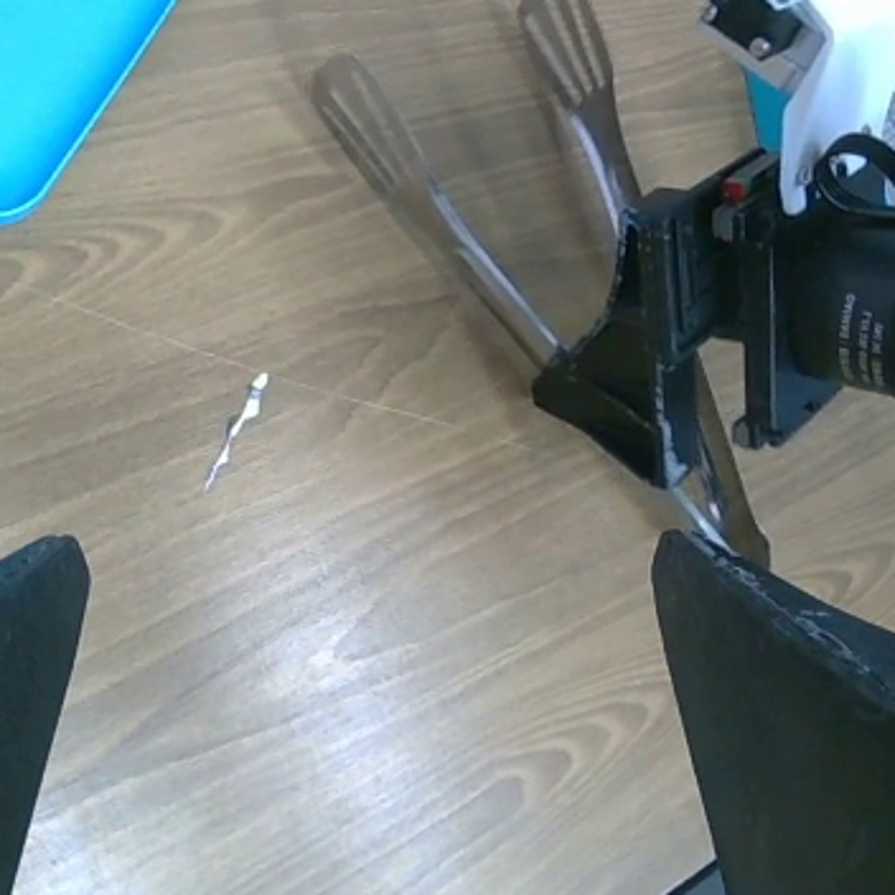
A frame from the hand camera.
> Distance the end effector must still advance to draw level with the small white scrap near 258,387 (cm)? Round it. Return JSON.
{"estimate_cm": 16}
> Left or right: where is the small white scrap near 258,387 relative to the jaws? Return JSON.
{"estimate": "left"}
